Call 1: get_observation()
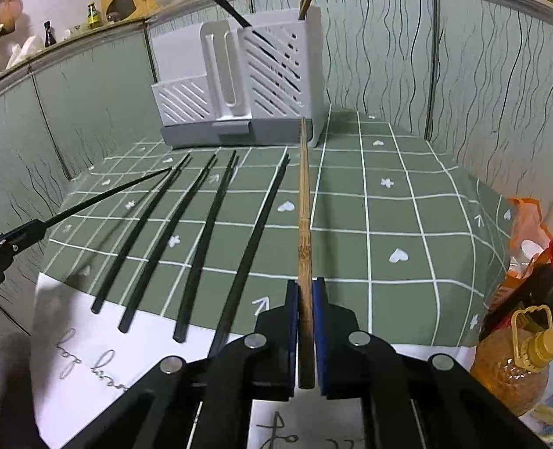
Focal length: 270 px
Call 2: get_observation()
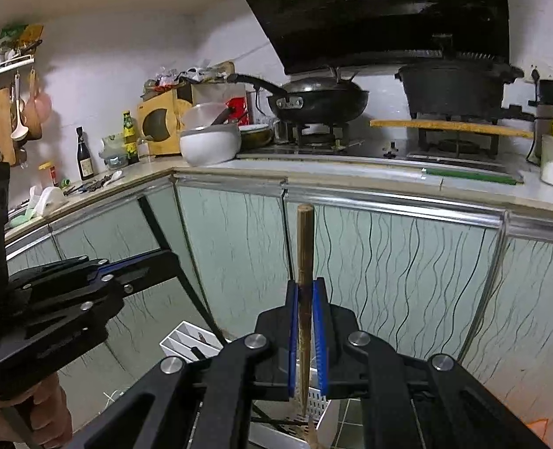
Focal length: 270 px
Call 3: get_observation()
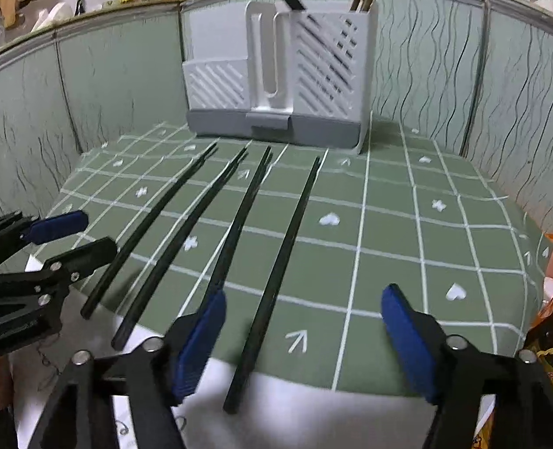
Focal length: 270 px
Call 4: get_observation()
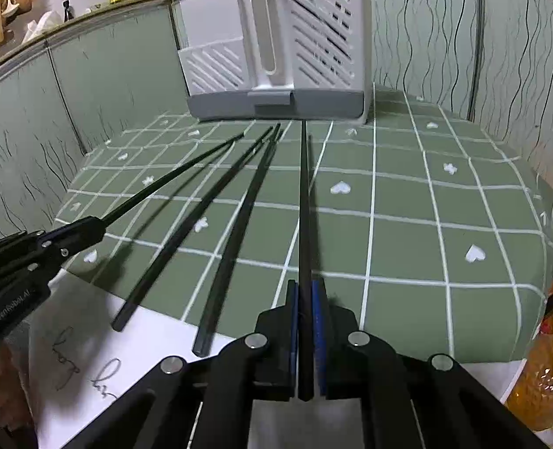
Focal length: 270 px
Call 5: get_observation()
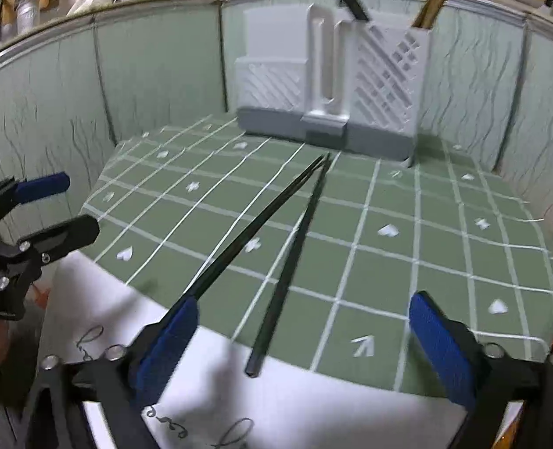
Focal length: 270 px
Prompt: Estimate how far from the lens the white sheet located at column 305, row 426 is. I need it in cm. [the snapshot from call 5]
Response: 10.6 cm

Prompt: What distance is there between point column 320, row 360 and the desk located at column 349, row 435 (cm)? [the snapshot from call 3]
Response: 4.5 cm

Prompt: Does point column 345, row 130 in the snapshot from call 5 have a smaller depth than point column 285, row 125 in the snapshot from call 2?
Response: Yes

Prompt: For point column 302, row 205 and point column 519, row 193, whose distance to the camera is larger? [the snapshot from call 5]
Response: Point column 519, row 193

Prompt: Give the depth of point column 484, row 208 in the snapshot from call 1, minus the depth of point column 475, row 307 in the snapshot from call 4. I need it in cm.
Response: 11.5 cm

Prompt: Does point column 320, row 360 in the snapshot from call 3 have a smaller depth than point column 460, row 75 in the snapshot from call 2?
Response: Yes

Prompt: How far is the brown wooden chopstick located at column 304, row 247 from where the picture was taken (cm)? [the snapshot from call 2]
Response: 10.6 cm

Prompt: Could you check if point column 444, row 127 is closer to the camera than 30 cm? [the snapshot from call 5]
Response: No

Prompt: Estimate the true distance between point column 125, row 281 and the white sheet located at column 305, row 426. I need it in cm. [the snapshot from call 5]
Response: 15.9 cm

